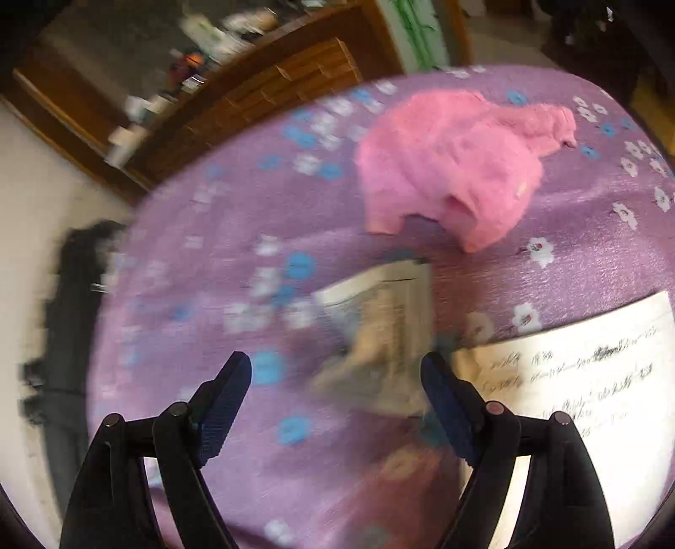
Need depth of pixel (423,246) from the camera. Give it in millimeters. Roughly is fine.
156 millimeters
ok so pixel (291,333) and pixel (370,309), which one is further away from the camera in this shot
pixel (291,333)
Could you estimate how far pixel (450,447) is from the camera? Give it in millimeters. Roughly is fine.
108 millimeters
Tell me the distance from the camera to pixel (458,459). Give it in millimeters. Roughly is fine.
103 millimeters
is pixel (363,72) more distant from the lens than pixel (173,395)
Reply YES or NO.
YES
Not the pixel distance, the real one: how far is pixel (423,246) from pixel (363,72)? Give it in millimeters. Roughly is fine.
795 millimeters
Quick check: how far is pixel (450,447) from pixel (458,459)? Give it in millimeters. Roughly is fine.
9 millimeters
